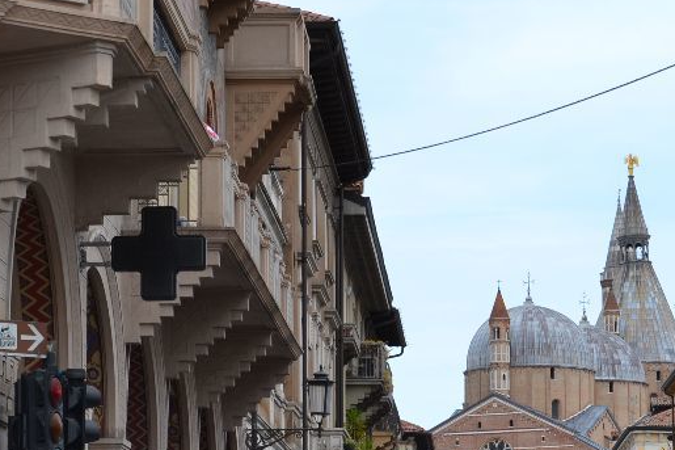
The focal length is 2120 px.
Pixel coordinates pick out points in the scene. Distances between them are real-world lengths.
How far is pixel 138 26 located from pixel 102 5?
386 millimetres

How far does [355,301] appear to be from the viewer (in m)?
67.2

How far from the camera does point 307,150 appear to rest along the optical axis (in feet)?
151

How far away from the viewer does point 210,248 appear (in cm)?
2390

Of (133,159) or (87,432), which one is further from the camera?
(133,159)

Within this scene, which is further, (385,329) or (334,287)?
(385,329)

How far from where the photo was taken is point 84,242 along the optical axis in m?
19.7

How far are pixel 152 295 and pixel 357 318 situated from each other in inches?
1873

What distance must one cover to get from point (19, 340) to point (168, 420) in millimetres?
11414

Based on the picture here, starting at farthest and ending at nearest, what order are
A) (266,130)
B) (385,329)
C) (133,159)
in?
1. (385,329)
2. (266,130)
3. (133,159)

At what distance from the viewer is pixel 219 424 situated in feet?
103

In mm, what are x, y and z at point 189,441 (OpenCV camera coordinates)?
(-1985, 2899, 28464)

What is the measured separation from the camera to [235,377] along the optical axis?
97.1 feet

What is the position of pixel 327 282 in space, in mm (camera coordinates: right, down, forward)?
(-257, 1421, 52324)

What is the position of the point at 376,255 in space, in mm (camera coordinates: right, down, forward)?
(1229, 942, 66338)

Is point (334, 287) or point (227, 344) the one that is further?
point (334, 287)

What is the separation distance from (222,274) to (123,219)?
2723 millimetres

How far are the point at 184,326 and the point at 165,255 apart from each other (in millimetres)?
6937

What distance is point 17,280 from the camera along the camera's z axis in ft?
61.7

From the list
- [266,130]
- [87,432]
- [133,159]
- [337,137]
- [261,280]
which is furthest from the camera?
[337,137]

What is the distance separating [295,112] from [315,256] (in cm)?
1567

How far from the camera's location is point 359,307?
6954 cm

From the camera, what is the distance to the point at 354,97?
51.1 m
